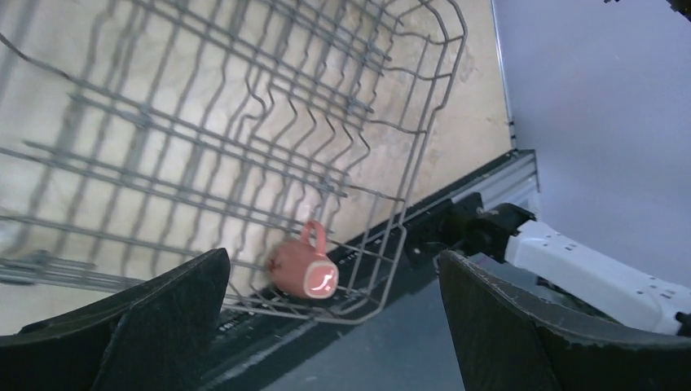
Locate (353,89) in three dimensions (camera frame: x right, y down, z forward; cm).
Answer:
(0.5, -15.5, 50.6)

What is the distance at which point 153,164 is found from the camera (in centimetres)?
38.3

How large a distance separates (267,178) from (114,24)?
0.739 feet

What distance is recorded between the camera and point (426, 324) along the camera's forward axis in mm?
632

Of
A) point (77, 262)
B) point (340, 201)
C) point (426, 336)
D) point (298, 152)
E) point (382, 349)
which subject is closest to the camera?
point (77, 262)

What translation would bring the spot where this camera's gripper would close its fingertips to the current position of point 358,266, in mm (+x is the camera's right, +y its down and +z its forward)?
(20, 82, 388)

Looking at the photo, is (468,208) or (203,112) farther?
(468,208)

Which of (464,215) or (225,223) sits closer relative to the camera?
(225,223)

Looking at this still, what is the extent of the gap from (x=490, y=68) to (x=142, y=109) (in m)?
0.594

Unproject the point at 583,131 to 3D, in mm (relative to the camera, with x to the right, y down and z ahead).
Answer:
(443, -124, 660)

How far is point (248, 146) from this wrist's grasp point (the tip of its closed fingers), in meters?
0.321

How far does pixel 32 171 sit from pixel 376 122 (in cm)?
41.0

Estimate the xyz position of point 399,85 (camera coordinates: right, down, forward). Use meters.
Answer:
(0.078, -0.176, 0.552)

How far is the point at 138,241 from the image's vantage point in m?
0.380

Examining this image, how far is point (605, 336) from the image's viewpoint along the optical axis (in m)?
0.060

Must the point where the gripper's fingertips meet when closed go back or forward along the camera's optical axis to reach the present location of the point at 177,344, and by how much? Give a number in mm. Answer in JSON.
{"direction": "back", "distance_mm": 46}

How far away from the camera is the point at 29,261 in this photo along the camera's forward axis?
32.4 centimetres

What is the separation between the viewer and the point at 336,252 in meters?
0.522

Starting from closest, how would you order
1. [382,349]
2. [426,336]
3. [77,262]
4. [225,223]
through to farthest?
[77,262] → [225,223] → [382,349] → [426,336]

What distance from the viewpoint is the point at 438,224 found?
0.614 meters

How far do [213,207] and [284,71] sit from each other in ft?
0.636

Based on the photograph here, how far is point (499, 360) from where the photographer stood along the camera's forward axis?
0.088m

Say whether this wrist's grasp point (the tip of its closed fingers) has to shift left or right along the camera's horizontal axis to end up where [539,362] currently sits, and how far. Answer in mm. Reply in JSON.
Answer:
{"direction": "right", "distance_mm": 45}

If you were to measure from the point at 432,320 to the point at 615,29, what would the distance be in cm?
57.6

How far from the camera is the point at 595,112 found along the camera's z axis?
633 millimetres

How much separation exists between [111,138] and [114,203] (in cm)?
6.7

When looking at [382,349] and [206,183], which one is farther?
[382,349]
